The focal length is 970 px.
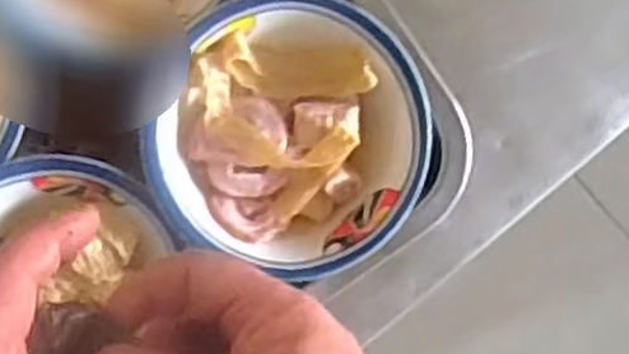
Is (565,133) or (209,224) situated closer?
(209,224)

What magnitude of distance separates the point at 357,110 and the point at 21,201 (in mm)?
160

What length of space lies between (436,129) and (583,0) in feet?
0.392

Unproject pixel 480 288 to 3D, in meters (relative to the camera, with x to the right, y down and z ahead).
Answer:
(0.216, 0.146, 1.288)

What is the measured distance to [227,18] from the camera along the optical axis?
0.439 m

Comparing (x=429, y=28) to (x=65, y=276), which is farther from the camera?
(x=429, y=28)

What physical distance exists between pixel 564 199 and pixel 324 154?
0.893 metres

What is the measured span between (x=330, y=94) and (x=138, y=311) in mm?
163

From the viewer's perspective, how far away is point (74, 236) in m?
0.346

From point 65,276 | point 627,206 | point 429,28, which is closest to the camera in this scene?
point 65,276

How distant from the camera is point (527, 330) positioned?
130.1 cm

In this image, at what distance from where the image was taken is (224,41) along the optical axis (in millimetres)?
441

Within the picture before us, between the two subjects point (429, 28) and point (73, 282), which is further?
point (429, 28)

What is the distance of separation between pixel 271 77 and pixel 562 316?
0.938 m

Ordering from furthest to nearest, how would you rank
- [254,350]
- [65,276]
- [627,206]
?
1. [627,206]
2. [65,276]
3. [254,350]

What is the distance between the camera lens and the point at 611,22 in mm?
520

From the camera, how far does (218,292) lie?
1.136 ft

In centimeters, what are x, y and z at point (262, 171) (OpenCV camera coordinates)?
(-2.4, -0.3, 45.5)

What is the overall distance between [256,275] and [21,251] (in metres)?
0.083

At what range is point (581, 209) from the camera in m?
1.287

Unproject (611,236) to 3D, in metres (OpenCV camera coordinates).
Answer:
(0.381, 0.077, 1.289)

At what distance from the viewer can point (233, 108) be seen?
0.451 meters

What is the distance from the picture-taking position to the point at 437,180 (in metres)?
0.458
